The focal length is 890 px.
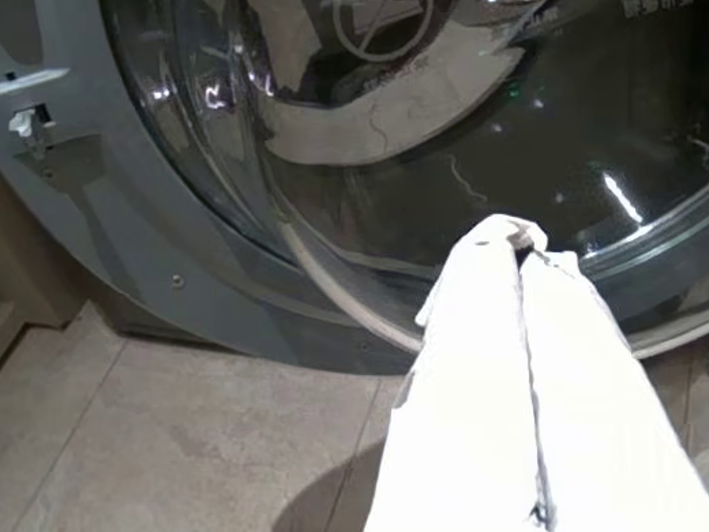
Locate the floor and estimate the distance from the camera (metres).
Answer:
[109,521], 0.930 metres

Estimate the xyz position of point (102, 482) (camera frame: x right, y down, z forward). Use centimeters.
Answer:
(-26.8, 23.3, 96.9)

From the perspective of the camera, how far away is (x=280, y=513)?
89.5 centimetres

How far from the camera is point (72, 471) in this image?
0.986 meters

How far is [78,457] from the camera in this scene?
100.0 centimetres

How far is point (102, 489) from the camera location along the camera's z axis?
3.159 ft

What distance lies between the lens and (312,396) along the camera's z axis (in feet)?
3.257

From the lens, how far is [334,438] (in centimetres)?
94.7

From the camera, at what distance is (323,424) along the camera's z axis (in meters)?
0.961

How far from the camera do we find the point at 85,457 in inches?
39.30
